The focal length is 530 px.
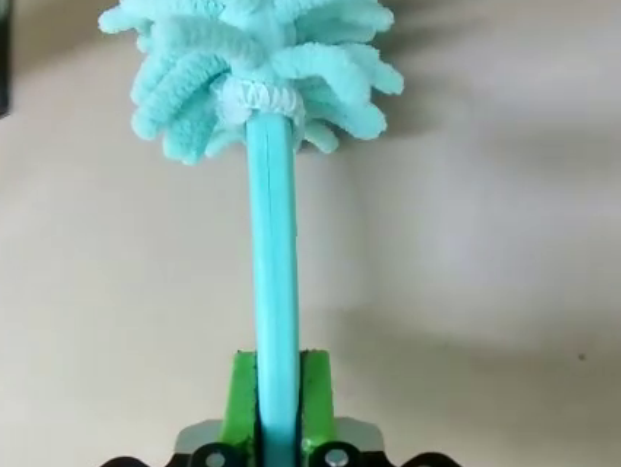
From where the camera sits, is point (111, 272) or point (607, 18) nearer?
point (607, 18)

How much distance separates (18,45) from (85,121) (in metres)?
0.081

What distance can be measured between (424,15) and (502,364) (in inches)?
4.66

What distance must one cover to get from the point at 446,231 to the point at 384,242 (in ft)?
0.073

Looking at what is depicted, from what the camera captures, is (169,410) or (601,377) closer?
(601,377)

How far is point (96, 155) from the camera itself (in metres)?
0.232

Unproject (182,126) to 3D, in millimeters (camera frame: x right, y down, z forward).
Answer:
(-30, -25, 119)

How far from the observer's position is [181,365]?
0.224 meters

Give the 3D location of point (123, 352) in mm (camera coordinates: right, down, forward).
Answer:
(-90, 58, 239)

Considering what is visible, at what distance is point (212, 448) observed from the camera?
0.324 feet

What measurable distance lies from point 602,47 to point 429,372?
0.123 meters

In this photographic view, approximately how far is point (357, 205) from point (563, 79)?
81 mm

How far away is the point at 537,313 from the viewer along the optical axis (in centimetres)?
15.9

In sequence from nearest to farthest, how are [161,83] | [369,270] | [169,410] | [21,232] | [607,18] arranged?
[161,83]
[607,18]
[369,270]
[169,410]
[21,232]

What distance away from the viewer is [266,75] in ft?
0.351

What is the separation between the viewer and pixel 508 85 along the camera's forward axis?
0.509ft

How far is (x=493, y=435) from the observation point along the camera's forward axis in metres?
0.169

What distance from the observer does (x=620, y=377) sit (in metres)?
0.148

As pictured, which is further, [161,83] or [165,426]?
[165,426]

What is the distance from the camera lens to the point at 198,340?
0.715 ft

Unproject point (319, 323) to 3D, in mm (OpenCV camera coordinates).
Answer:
(4, 33, 193)

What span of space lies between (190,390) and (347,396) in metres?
0.076

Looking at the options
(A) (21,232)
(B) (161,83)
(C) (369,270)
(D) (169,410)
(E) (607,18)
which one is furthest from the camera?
(A) (21,232)
